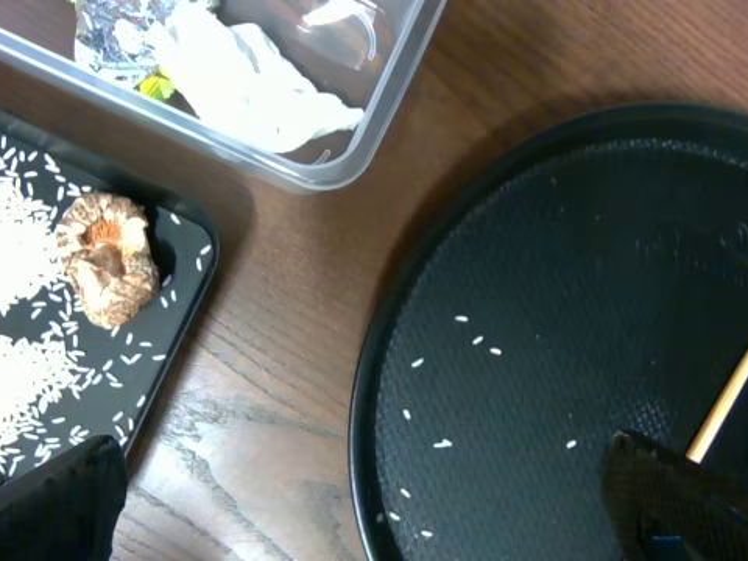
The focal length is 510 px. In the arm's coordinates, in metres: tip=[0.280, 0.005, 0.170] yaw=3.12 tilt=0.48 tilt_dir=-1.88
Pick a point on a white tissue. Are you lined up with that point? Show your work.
White tissue: pixel (256, 102)
Where the gripper would land: (314, 345)
Error right in the picture ≈ -0.031 m
Error up in the picture ≈ 0.121 m
Picture right, in the arm's axes = (cos(yaw), sin(yaw)) = (cos(3.12), sin(3.12)) = (-1.000, 0.022)
Picture up, in the arm's axes = (-sin(yaw), cos(yaw)) = (-0.022, -1.000)
Move = error right × picture right + error up × picture up = -0.031 × (-1.000, 0.022) + 0.121 × (-0.022, -1.000) = (0.028, -0.122) m
Goal = tip + move = (0.280, 0.005) + (0.028, -0.122) = (0.308, -0.117) m
Distance to move = √(0.028² + (-0.122)²) = 0.125 m
Lined up (within 0.02 m)? 0.125 ≥ 0.02, so no
